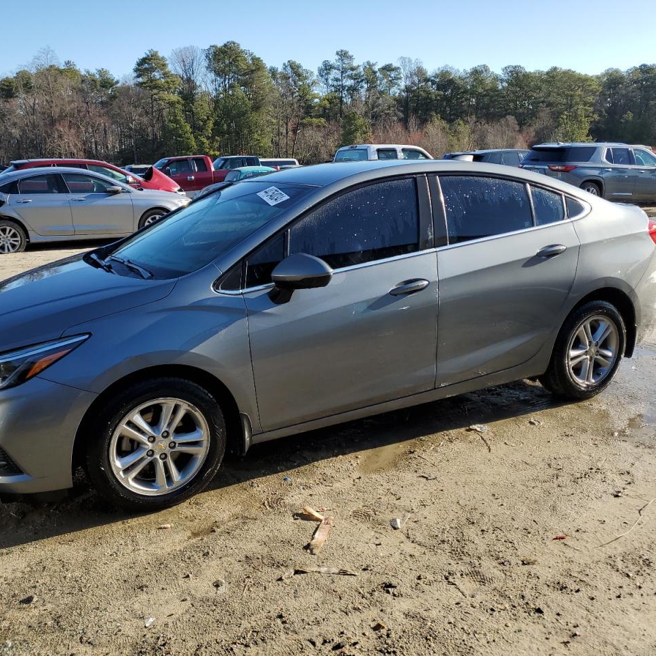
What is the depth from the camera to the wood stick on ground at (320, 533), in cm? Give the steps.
Edge pixels: (330, 517), (310, 553)
True size parallel to the image plane ≈ 19.6 cm
Size in pixels = √((330 − 310)² + (553 − 517)²) = 41 px
Focal length ≈ 660 px
Distance from the camera = focal length × true size ÷ size in pixels = 660 × 19.6 ÷ 41 = 315.5 cm
